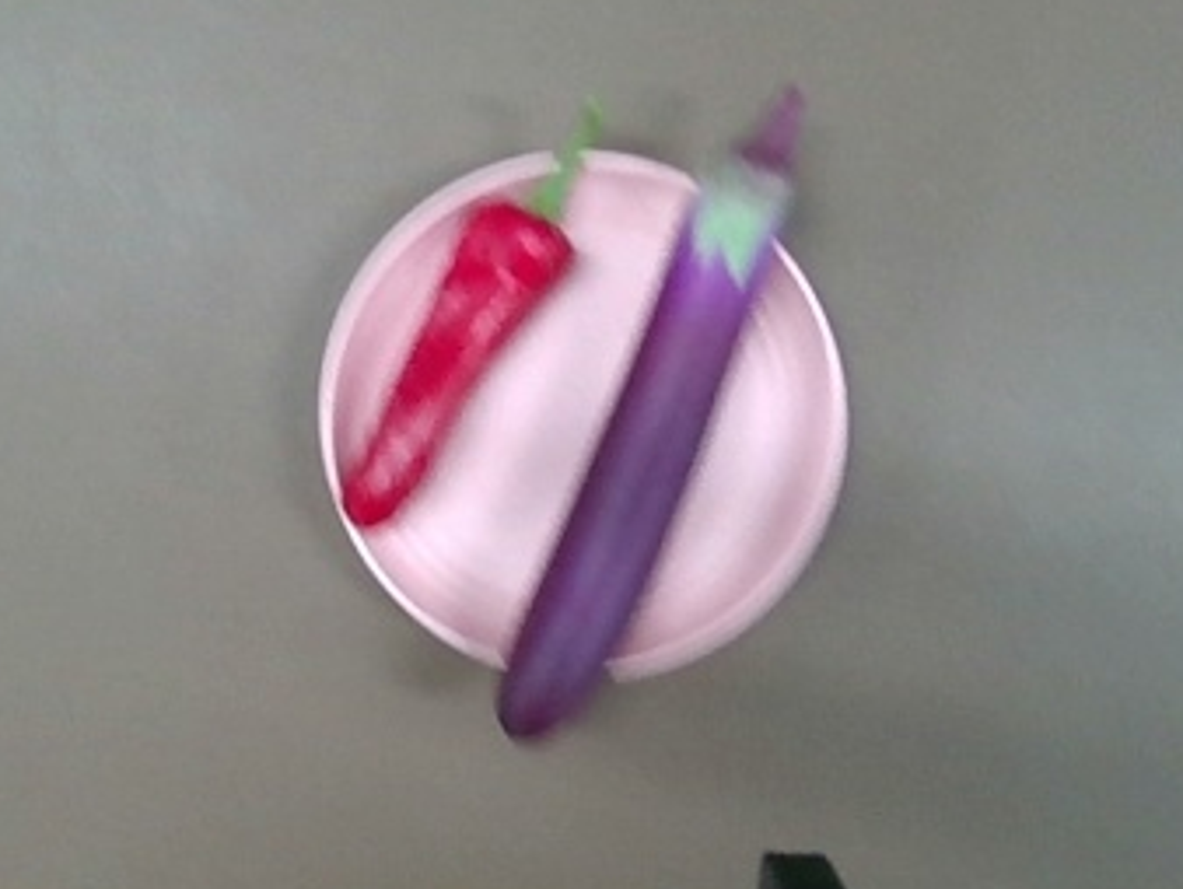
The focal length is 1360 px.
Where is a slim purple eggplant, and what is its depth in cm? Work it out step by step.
Position in the image: (593, 586)
Edges: (532, 735), (791, 89)
Size in pixels = √((791 - 532)² + (735 - 89)²) = 696 px
Actual size ≈ 27.0 cm
Distance = focal length · actual size / size in pixels = 1360 · 27.0 / 696 = 52.8 cm
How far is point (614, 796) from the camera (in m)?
0.56
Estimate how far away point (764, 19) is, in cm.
53.4
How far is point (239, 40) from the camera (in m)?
0.54
